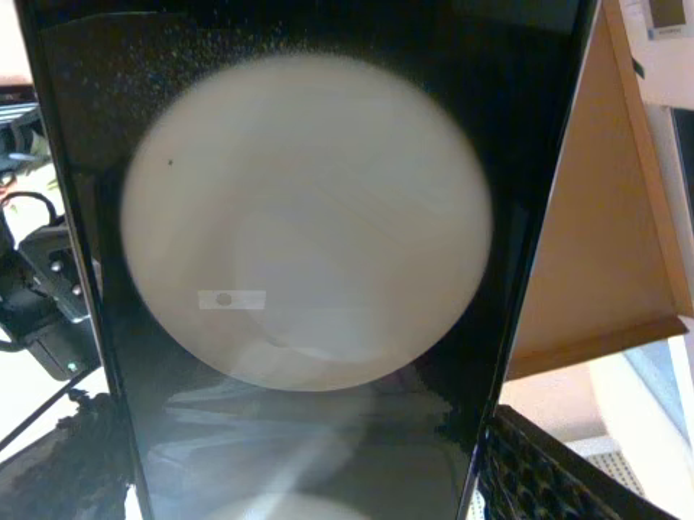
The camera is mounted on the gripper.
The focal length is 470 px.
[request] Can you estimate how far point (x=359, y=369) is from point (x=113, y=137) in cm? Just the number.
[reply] 5.5
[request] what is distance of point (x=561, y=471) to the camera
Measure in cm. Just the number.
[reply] 7.0
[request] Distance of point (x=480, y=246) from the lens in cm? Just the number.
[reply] 7.6
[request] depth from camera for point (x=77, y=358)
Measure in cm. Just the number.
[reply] 39.1
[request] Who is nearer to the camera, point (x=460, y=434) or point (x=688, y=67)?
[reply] point (x=460, y=434)
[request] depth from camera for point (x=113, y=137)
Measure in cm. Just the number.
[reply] 6.5
